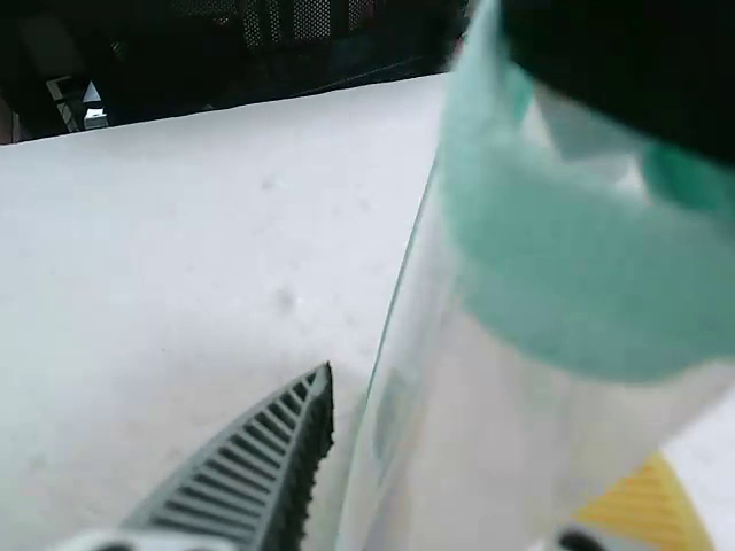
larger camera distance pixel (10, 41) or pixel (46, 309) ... Pixel (10, 41)
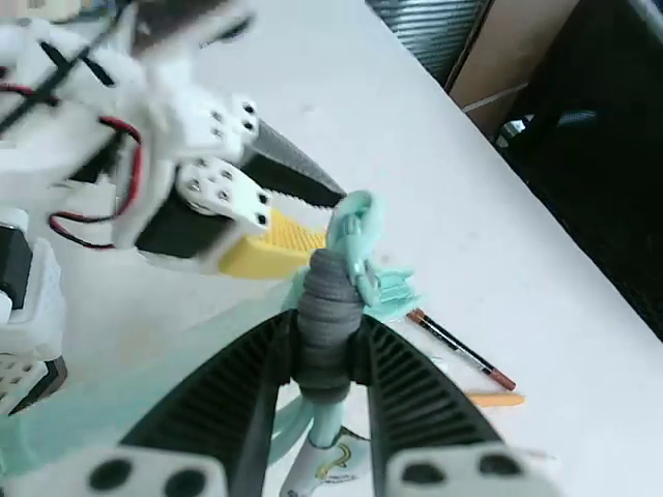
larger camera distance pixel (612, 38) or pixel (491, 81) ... Pixel (491, 81)
